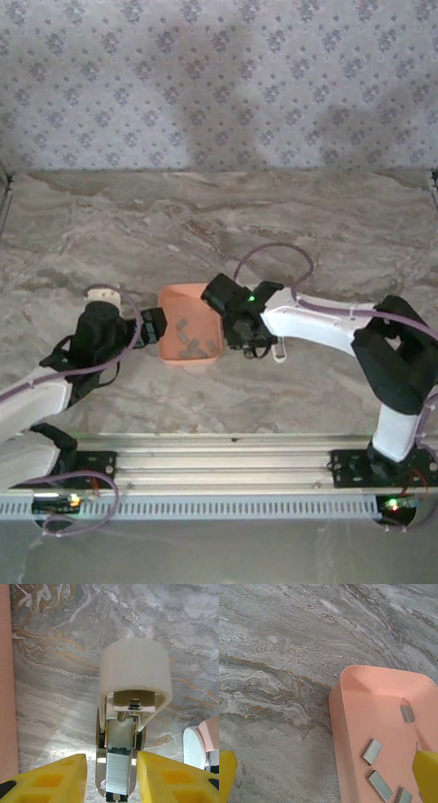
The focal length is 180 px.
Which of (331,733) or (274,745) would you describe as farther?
(331,733)

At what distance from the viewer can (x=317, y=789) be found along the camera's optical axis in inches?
6.10

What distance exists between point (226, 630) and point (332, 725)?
0.148 metres

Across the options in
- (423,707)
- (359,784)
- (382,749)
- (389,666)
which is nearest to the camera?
(359,784)

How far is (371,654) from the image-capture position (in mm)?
258

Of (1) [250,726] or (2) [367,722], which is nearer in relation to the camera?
(1) [250,726]

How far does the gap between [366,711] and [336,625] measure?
0.428ft

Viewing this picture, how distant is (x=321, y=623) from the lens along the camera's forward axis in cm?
24.4

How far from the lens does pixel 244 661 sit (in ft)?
0.580

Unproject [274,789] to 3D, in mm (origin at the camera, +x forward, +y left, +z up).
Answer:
(142, 43, -78)

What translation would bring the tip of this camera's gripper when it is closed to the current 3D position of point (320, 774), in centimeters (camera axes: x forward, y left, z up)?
(6.8, 0.5, -3.9)

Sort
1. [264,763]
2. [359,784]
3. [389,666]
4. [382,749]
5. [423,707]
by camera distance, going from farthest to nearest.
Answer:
[389,666]
[423,707]
[382,749]
[359,784]
[264,763]

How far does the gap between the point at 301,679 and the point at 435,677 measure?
0.229 m

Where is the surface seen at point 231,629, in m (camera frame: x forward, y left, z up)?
(0.186, 0.103, 0.068)

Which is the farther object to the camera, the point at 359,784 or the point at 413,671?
the point at 413,671

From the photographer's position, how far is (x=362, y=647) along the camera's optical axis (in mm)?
256

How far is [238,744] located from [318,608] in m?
0.207

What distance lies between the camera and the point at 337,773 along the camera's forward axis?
166mm

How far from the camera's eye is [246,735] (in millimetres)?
150

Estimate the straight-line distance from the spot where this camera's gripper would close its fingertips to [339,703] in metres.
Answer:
0.073

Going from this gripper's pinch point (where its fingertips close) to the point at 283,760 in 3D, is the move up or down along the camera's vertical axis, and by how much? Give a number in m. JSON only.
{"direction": "down", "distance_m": 0.023}

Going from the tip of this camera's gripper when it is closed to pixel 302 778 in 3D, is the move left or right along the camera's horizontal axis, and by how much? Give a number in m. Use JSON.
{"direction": "left", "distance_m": 0.020}

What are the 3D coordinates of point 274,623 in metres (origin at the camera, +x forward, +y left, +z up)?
(0.212, 0.064, 0.083)

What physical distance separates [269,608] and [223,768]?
198 millimetres

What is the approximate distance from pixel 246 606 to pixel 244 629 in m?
0.036

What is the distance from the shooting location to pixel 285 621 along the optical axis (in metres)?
0.220

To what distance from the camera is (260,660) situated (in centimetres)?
18.4
